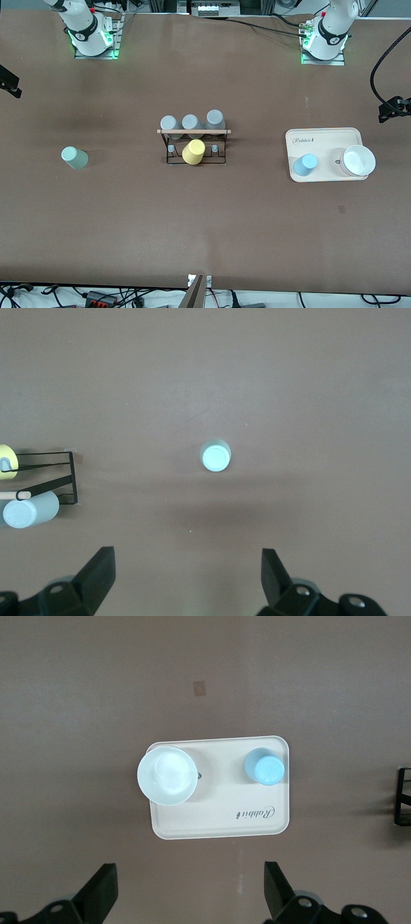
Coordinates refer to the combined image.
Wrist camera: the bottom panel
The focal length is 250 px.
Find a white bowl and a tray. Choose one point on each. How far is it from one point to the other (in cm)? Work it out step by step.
White bowl: at (167, 776), depth ≈ 53.1 cm
Tray: at (218, 821), depth ≈ 56.3 cm
Gap across the image ≈ 15.1 cm
Depth gap = 56.3 - 53.1 = 3.2 cm
Straight-line distance = sqrt(gap across the image^2 + depth gap^2) = sqrt(15.1^2 + 3.2^2) = 15.4 cm
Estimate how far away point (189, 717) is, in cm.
52.7
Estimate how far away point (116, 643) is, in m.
0.504
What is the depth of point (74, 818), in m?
0.567
